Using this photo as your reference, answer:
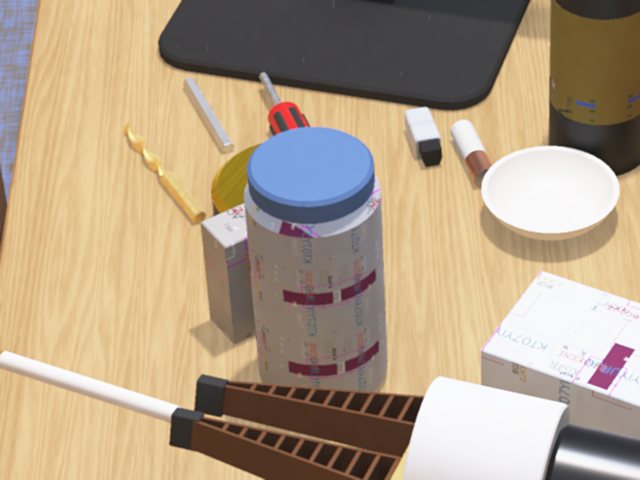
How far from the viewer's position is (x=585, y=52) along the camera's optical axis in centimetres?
140.3

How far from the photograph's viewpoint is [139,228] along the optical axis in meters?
1.444

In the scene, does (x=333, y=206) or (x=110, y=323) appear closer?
(x=333, y=206)

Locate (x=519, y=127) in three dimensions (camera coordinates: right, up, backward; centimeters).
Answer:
(12.2, 6.9, -150.1)

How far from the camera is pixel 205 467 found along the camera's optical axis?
1291mm

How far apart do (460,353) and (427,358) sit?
0.019 m

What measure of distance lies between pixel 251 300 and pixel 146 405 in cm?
17.5

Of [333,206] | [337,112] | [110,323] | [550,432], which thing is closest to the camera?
[550,432]

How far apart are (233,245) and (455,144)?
0.735ft

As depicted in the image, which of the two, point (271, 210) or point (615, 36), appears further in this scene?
point (615, 36)

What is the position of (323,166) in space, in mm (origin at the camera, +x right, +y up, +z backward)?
(2, 37, -1245)

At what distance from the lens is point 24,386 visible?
1.345m

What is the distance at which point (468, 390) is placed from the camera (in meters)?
1.149

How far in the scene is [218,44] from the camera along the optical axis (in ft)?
5.136

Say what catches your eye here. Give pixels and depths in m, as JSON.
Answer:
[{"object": "battery", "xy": [471, 150], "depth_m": 1.464}, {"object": "bowl", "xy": [550, 192], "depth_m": 1.446}]

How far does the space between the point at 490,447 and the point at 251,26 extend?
1.729 feet

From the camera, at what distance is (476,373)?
4.384 ft

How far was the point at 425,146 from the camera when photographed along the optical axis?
146.9 cm
